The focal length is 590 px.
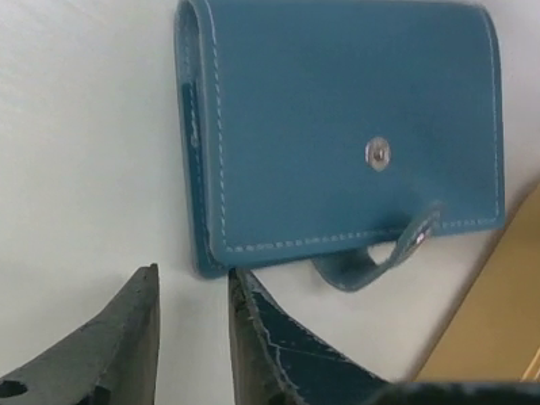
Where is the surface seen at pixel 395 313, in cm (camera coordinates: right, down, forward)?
(4.5, 4.0, 21.9)

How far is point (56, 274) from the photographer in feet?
0.50

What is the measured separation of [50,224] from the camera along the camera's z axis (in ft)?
0.49

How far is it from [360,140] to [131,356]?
0.10 meters

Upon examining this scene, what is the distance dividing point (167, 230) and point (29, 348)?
0.164 ft

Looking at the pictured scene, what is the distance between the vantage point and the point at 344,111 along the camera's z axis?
16.4 centimetres

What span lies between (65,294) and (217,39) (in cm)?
7.9

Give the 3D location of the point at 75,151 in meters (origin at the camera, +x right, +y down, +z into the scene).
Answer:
(-0.052, -0.014, 0.151)

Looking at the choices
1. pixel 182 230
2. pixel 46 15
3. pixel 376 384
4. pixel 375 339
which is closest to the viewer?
pixel 376 384

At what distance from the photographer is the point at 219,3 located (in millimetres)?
148

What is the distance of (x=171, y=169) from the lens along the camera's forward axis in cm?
16.5

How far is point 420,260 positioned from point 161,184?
0.11 m

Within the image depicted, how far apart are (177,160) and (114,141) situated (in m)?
0.02

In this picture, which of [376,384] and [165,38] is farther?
[165,38]

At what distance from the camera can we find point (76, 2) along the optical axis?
5.71 inches

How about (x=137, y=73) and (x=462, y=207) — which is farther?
(x=462, y=207)

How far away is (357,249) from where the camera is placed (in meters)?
0.17

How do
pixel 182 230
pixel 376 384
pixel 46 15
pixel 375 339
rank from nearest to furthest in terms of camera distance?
pixel 376 384 → pixel 46 15 → pixel 182 230 → pixel 375 339

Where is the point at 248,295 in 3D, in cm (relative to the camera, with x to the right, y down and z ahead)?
(-0.5, 1.9, 11.8)

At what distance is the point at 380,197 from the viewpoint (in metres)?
0.17

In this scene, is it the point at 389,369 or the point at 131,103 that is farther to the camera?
the point at 389,369

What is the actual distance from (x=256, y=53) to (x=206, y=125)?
23mm

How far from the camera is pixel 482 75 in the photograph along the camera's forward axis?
189mm
